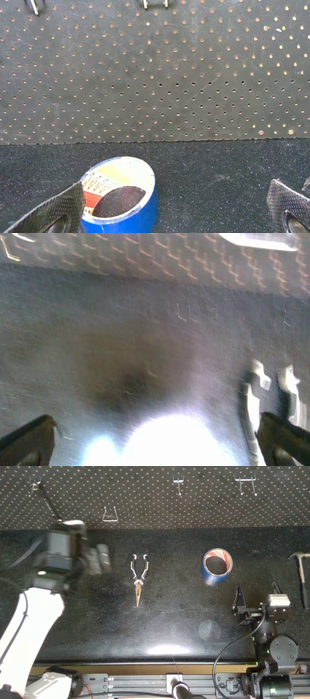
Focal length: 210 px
Does the end effector need a leftward or rightward shift to align with the tape roll seen at <119, 193>?
Answer:
left
To line the tool tip up with the tape roll seen at <119, 193>, do you move up or down in the image?
Answer:
down
What's the forward offset of the tape roll seen at <119, 193> from the fingertips along the tool axis?
Answer:
12.5 centimetres
